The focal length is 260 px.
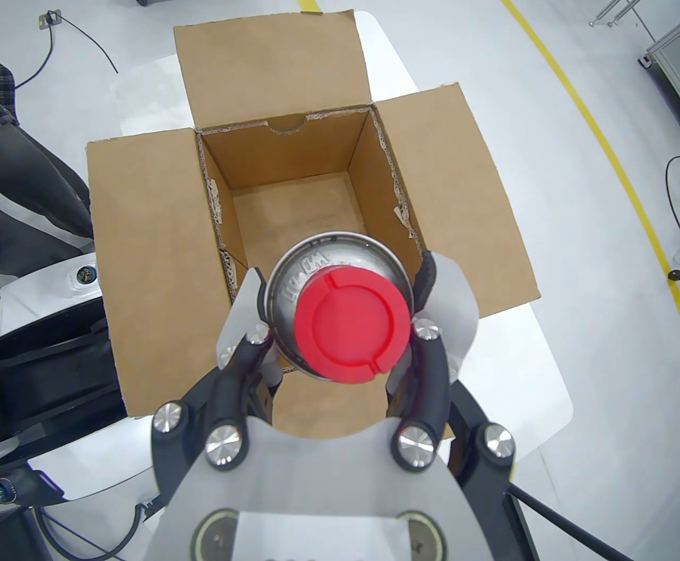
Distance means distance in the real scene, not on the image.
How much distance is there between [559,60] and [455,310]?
269.7cm

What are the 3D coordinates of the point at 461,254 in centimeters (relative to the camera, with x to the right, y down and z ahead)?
(16.2, -2.2, 30.6)

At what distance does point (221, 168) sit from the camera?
1.219 feet

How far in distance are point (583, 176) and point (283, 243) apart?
6.567 feet

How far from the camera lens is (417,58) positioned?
53.17 inches

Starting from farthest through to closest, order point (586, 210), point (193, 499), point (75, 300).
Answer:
point (586, 210), point (75, 300), point (193, 499)

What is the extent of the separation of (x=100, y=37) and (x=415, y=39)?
1656 millimetres

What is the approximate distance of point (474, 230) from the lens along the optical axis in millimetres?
309

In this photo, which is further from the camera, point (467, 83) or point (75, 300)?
point (467, 83)

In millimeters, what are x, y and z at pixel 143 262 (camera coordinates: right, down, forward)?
(-194, -11, 259)

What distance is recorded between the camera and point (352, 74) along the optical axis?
0.32 m

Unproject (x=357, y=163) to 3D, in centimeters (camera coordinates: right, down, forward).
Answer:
(4.7, -18.4, 42.1)

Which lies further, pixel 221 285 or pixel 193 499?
pixel 221 285

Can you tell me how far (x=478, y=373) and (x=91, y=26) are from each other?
2.13 metres

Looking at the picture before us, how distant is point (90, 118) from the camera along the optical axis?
1022 millimetres

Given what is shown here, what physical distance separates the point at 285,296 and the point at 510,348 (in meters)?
0.55

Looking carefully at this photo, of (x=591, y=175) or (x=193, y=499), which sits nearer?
(x=193, y=499)

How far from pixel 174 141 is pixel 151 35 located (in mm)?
1475

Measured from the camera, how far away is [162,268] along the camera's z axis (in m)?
0.26

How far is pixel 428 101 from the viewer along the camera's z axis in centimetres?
33.1

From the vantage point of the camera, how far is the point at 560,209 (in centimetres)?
134.7

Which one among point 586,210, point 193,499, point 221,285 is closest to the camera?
point 193,499

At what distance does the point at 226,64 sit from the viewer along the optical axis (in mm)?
291
